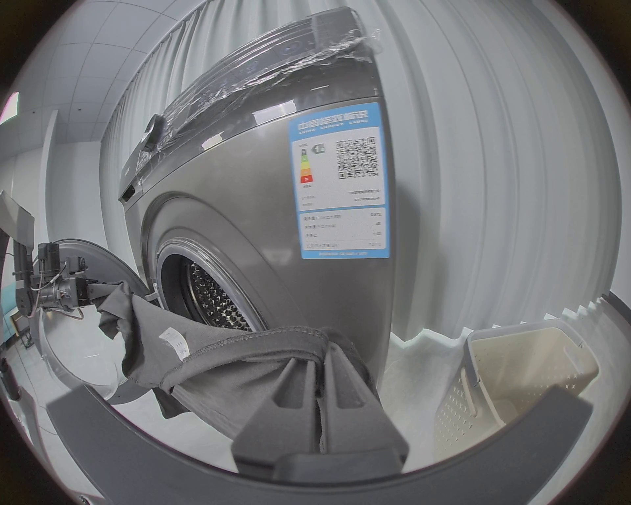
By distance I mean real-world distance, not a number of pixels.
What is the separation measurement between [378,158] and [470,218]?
2.232 feet

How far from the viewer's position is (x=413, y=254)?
595 millimetres

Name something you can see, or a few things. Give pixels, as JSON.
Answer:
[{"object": "basket", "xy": [525, 368]}]

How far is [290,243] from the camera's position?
13.9cm

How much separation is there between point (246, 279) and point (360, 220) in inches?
5.54

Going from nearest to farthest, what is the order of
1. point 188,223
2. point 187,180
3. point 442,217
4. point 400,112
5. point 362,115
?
point 362,115 → point 187,180 → point 188,223 → point 400,112 → point 442,217

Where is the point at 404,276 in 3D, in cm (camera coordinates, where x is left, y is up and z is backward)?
(-35.9, -9.8, -64.4)

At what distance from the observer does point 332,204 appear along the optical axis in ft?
0.39

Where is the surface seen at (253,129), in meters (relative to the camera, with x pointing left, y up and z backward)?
(0.053, 0.103, -0.120)

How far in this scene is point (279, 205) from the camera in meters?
0.13

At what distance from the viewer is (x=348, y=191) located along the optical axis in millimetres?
113

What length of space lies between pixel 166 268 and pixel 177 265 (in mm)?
34

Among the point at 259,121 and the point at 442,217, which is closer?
the point at 259,121

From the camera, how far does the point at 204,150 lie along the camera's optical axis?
141mm

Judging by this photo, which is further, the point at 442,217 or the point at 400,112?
the point at 442,217

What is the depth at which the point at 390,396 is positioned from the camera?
1.548 feet

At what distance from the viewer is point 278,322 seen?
18.5 cm

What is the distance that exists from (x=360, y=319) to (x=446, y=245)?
688 millimetres
